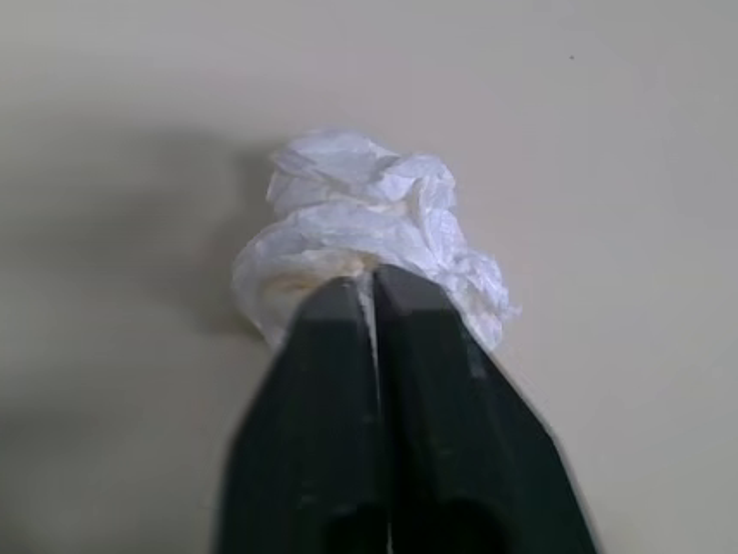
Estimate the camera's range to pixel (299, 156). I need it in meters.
0.13 m

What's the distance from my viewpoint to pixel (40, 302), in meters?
0.12 m

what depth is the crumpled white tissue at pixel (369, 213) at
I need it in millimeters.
121 mm

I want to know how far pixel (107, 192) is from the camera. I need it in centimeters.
14 cm

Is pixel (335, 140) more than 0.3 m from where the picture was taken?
No

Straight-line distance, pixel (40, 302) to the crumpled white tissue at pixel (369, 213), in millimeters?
62 mm

